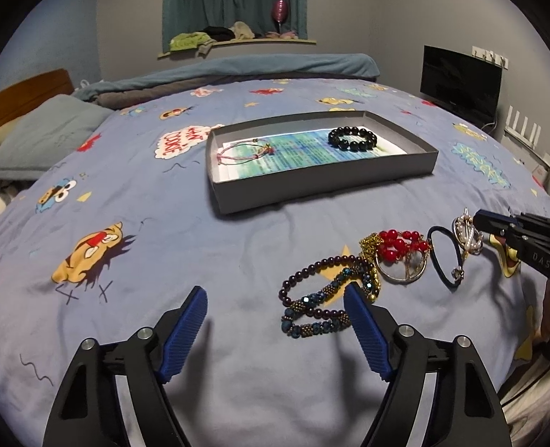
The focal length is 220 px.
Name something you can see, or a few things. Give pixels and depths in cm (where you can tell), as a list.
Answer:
- metal ring (402,252)
- black bead bracelet (352,139)
- grey tray (318,180): 21.3 cm
- blue cartoon-print cover (169,245): 18.3 cm
- black monitor (460,84)
- pearl hair clip (467,234)

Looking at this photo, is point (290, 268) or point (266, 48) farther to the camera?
point (266, 48)

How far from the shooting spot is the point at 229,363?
0.373 ft

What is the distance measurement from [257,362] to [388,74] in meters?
2.54

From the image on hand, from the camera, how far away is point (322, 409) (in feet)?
0.30

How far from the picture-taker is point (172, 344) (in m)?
0.07

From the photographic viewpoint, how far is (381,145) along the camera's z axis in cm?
31.6

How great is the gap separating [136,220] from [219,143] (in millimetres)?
193

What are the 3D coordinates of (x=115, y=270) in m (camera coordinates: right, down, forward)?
(-0.140, 0.040, 0.153)

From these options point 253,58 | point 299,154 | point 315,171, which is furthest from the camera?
point 253,58

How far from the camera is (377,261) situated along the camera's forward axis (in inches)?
6.38

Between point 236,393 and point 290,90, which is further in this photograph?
point 290,90

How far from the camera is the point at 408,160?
0.738 feet

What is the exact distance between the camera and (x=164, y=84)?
2.858ft

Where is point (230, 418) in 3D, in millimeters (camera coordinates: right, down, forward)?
(-26, 112, 88)

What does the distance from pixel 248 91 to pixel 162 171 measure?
636mm

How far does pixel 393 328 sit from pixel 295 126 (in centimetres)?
35.7

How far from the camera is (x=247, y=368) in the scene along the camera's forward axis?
112 millimetres
